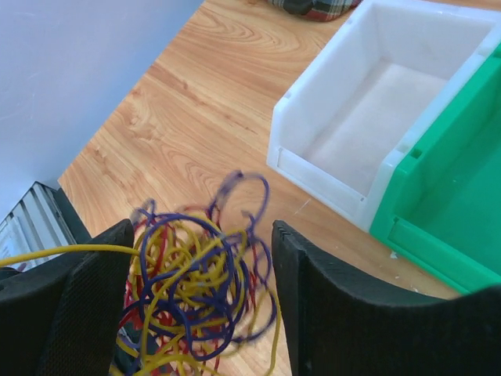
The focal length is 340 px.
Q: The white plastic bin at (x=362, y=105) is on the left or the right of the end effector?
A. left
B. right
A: B.
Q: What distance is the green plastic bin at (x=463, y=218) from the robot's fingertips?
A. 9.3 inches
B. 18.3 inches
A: A.
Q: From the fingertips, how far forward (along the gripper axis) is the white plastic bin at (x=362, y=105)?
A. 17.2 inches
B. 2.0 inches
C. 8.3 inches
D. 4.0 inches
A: C.
